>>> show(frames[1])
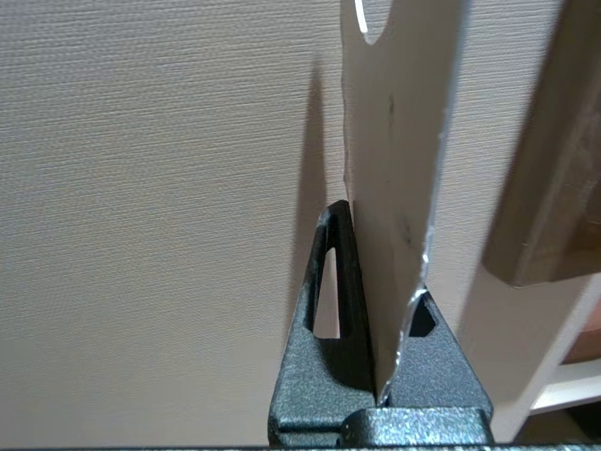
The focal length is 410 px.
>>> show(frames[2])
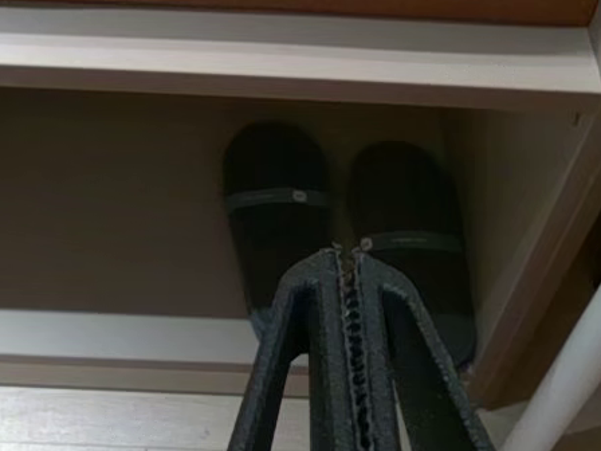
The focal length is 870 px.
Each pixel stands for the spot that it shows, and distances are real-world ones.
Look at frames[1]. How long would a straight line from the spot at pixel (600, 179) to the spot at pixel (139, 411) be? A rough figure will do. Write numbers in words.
twenty-five centimetres
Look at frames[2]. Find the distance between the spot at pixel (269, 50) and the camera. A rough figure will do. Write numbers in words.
fifty-six centimetres
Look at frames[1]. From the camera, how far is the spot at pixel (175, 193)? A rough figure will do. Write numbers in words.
fifteen centimetres
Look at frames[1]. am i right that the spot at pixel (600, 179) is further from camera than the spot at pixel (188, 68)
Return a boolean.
true
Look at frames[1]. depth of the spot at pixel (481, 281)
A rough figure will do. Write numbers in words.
twenty-one centimetres
